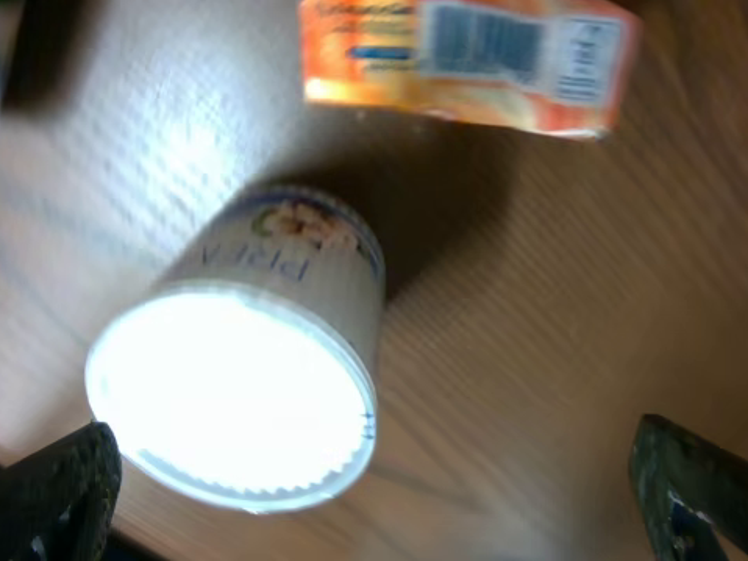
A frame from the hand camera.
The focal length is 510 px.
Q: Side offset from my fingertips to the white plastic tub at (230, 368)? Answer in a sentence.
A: The side-to-side move that centers the gripper on the white plastic tub at (230, 368) is 3.5 cm left.
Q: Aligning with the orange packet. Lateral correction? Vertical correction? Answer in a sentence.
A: Aligning the claw with the orange packet in the gripper's frame takes 2.9 cm right and 6.8 cm up.
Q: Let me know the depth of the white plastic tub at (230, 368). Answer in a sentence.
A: The white plastic tub at (230, 368) sits 13.1 cm from the camera.
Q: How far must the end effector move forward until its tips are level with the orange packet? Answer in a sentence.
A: The gripper's remaining advance to be level with the orange packet is 5.1 cm.
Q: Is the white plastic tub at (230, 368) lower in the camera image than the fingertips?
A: No.
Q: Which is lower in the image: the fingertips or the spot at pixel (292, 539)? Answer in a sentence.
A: In the image, the spot at pixel (292, 539) appears lower than the fingertips.
